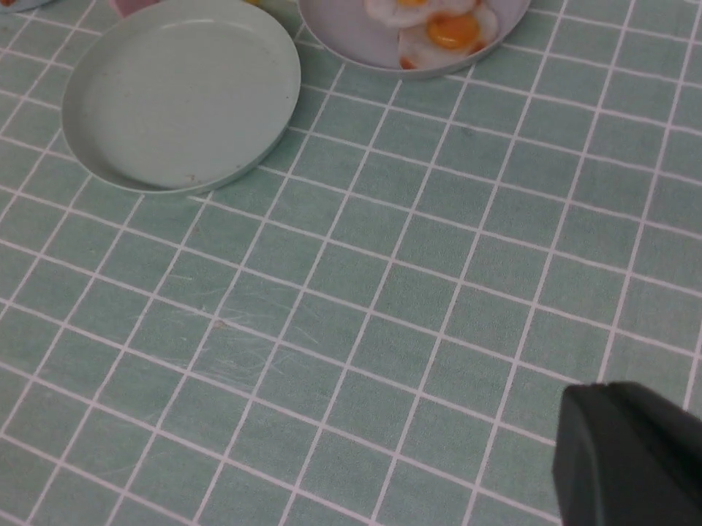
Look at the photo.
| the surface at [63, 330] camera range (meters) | 0.446 |
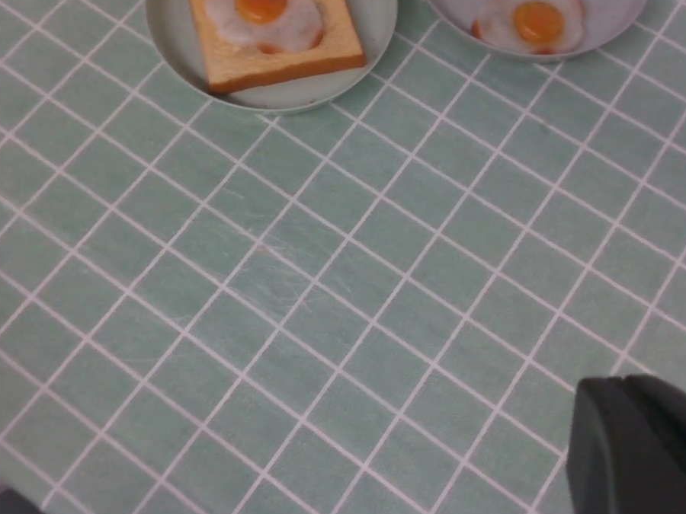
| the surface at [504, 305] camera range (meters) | 0.468 |
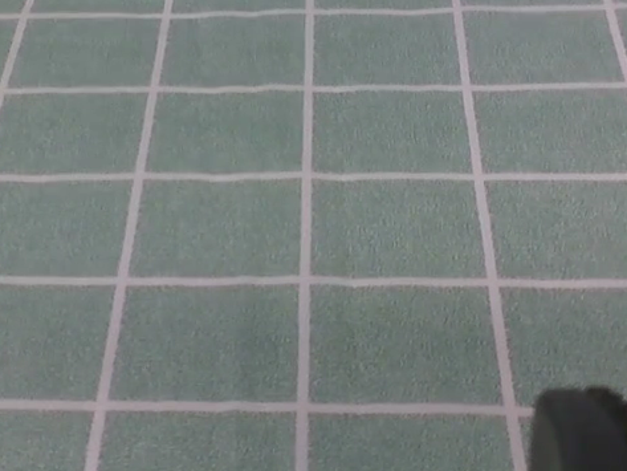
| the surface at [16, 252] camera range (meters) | 0.320 |
